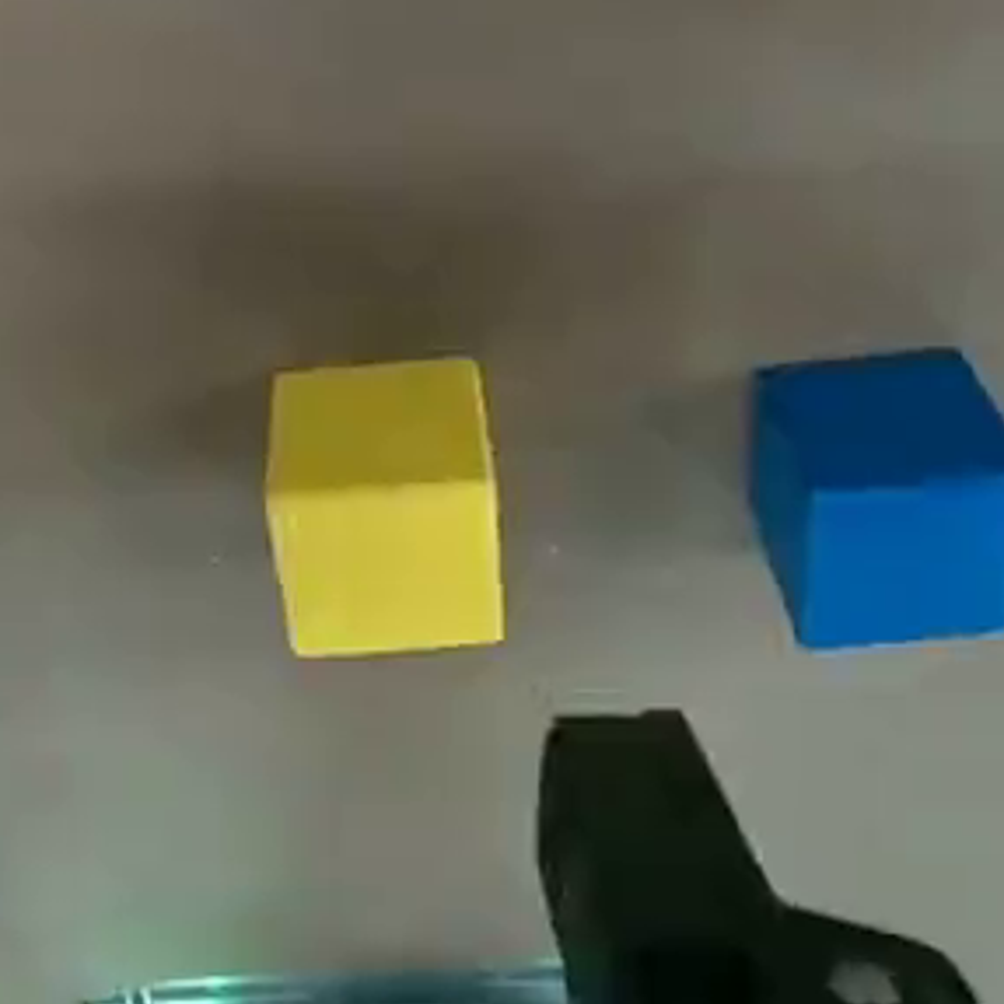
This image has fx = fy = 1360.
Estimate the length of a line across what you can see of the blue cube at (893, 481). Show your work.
Physical size ≈ 6.7 cm
Edges: (881, 354), (908, 639)
Size in the image = √((908 − 881)² + (639 − 354)²) = 286 px
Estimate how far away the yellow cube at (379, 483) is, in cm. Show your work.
Physical size ≈ 6.6 cm
Edges: (370, 364), (393, 650)
Size in the image = √((393 − 370)² + (650 − 364)²) = 287 px
Depth = focal length × physical size / size in the image = 1360 × 6.6 / 287 = 31.3 cm
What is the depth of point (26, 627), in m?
0.38
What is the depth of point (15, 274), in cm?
31.6
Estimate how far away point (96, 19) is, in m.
0.28
